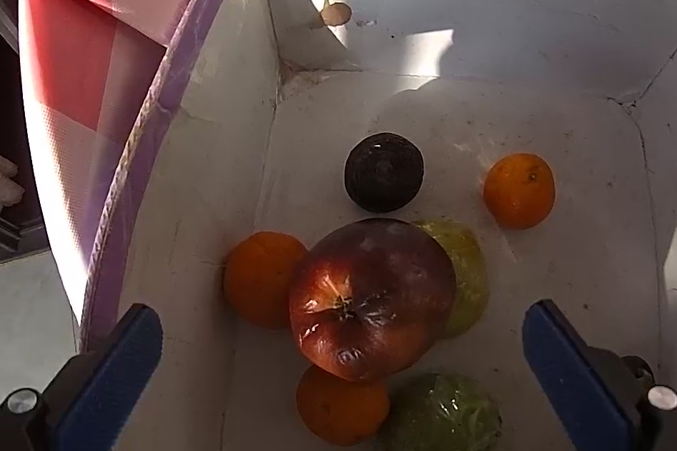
<question>If image x increased to the left instead, would the x of the dark round fruit seen at (x=384, y=172) minus the x of the orange seen at (x=262, y=279) be positive or negative? Return JSON.</question>
<answer>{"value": "negative"}</answer>
<question>If the arm picks up the dark round fruit seen at (x=384, y=172) and sets it down on the orange seen at (x=262, y=279), is its sideways motion in the image rightward? Return JSON.</question>
<answer>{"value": "no"}</answer>
